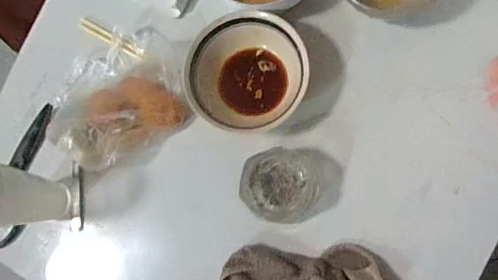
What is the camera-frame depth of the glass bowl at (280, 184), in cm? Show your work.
Edges: (239, 184), (321, 184)
Real size parallel to the image plane ≈ 11.0 cm
Apparent size = 321 − 239 = 82 px
Focal length ≈ 420 px
Distance = focal length × real size ÷ apparent size = 420 × 11.0 ÷ 82 = 56.3 cm
